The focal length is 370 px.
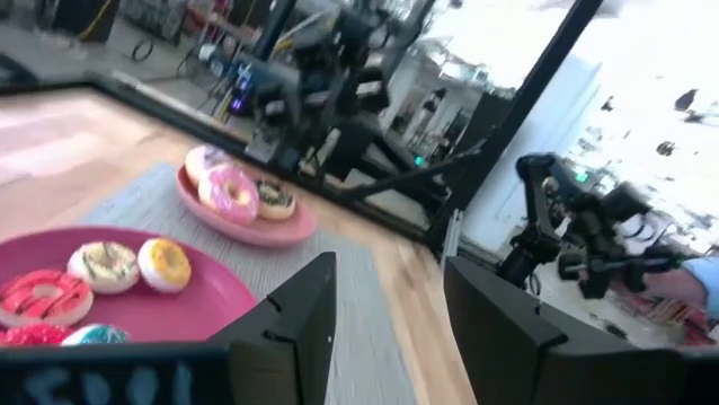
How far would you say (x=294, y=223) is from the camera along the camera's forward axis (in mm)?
502

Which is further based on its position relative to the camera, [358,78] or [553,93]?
[553,93]

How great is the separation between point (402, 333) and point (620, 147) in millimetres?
3969

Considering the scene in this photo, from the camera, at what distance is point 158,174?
0.45 meters

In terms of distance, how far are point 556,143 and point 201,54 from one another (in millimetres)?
3523

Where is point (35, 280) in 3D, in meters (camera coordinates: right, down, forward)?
(-0.215, 0.052, 0.240)

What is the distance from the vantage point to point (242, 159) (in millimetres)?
663

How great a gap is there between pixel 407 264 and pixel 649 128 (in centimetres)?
388.8

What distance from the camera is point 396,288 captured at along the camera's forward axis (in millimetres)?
510

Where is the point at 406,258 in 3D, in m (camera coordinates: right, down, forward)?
(0.078, 0.095, 0.612)

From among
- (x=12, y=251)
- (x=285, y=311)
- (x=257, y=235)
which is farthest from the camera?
(x=257, y=235)

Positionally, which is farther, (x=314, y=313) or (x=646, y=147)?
(x=646, y=147)

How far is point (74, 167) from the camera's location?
38.5 cm

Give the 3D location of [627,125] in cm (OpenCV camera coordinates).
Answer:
(254.1, -72.7, 342.0)

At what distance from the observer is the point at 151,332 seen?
27.0 centimetres

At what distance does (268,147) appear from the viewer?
2.264ft

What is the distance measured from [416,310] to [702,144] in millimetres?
4024

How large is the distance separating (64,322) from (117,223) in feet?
0.43

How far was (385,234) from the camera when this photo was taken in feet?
2.15

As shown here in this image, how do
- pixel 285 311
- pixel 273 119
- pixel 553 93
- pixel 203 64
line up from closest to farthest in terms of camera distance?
pixel 285 311, pixel 273 119, pixel 553 93, pixel 203 64

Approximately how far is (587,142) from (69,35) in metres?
4.81

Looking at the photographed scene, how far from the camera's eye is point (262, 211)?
491 millimetres

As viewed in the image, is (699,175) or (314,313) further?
(699,175)
